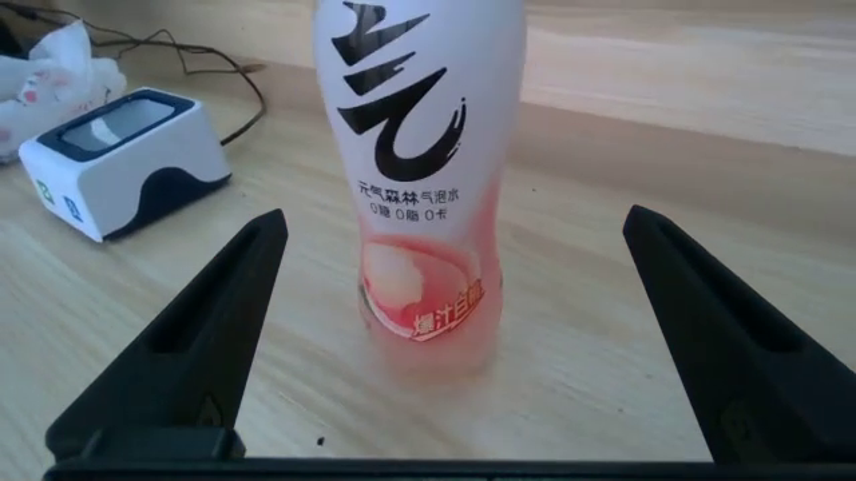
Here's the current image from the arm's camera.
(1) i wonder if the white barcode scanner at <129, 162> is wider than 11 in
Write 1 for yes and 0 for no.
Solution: 0
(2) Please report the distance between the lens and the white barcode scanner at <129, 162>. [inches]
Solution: Roughly 11.2 in from the viewpoint.
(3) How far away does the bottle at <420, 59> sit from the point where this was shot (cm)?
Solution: It's about 11.2 cm away.
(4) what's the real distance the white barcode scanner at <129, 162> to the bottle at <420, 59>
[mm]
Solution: Around 260 mm.
